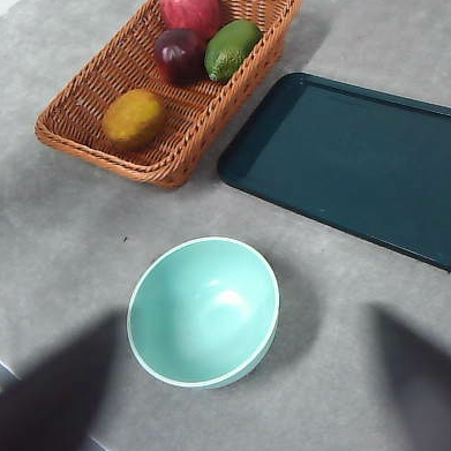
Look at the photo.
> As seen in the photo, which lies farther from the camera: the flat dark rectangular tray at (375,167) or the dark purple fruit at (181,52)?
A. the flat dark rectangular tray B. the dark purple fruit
B. the dark purple fruit
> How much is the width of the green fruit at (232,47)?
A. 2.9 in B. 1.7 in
B. 1.7 in
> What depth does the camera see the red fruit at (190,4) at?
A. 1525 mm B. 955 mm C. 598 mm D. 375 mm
C. 598 mm
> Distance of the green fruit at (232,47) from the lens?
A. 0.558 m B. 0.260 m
A. 0.558 m
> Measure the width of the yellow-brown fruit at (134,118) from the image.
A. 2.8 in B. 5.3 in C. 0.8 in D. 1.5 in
A. 2.8 in
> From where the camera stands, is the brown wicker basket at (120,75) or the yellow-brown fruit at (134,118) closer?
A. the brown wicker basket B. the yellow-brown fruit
B. the yellow-brown fruit
